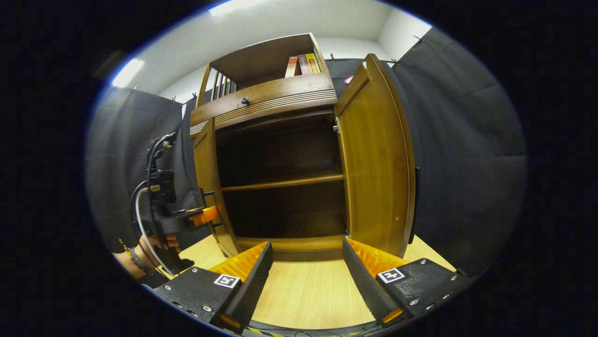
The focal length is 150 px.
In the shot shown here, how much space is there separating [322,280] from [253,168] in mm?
755

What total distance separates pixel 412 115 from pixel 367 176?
37.20 inches

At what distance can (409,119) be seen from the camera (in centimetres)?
76.4

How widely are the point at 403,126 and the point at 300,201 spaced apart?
2.459 feet

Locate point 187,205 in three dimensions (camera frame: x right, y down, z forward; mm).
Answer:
(-1016, 339, 1029)

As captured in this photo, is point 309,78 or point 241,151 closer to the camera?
point 309,78

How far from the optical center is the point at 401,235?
136 millimetres

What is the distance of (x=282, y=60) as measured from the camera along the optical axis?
2.167ft

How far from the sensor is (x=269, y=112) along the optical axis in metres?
0.43

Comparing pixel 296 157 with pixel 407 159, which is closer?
pixel 407 159

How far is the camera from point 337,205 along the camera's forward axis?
2.593 ft

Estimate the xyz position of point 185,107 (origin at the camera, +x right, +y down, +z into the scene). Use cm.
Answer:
(-117.1, -74.5, 105.0)

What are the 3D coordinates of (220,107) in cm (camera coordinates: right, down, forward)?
(-29.9, -27.4, 45.6)

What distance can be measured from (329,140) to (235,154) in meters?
0.56

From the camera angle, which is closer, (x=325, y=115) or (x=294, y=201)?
(x=325, y=115)

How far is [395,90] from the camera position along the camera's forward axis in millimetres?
120

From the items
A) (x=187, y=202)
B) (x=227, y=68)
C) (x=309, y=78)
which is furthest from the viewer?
(x=187, y=202)

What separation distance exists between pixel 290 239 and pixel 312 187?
34.7cm

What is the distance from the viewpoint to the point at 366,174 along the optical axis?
0.25m

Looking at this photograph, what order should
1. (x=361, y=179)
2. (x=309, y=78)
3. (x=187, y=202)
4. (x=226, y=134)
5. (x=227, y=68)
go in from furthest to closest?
(x=187, y=202)
(x=227, y=68)
(x=226, y=134)
(x=309, y=78)
(x=361, y=179)

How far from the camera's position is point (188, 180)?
1.10 meters

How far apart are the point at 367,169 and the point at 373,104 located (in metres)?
0.13

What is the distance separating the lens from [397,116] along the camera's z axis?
0.13 m
